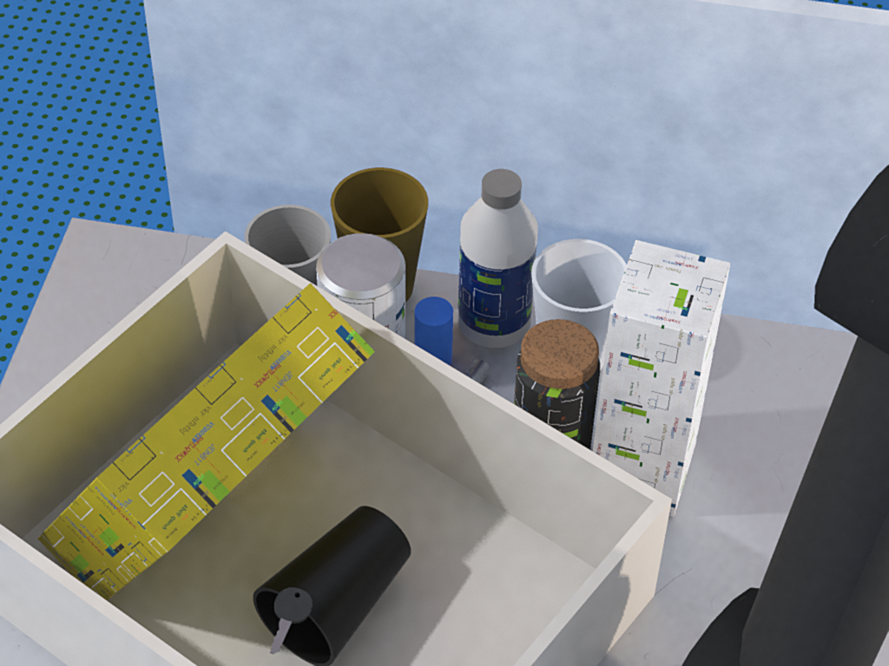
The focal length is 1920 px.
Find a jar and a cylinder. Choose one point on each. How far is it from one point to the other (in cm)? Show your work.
Jar: at (560, 377), depth: about 134.3 cm
Cylinder: at (434, 328), depth: about 147.3 cm
Offset across the image: about 9.5 cm
Depth offset = 147.3 - 134.3 = 13.0 cm
Total distance = sqrt(offset across the image^2 + depth offset^2) = sqrt(9.5^2 + 13.0^2) = 16.1 cm
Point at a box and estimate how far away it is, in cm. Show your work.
Position in the image: (659, 364)
Edges: (603, 368), (706, 388)
Size in the image = sqrt((706 - 603)^2 + (388 - 368)^2) = 105 px
Real size: about 7.5 cm
Depth = focal length * real size / size in the image = 1920 * 7.5 / 105 = 137.1 cm
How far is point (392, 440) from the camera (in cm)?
146.6
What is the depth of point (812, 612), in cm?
111.0
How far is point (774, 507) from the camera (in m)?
1.437
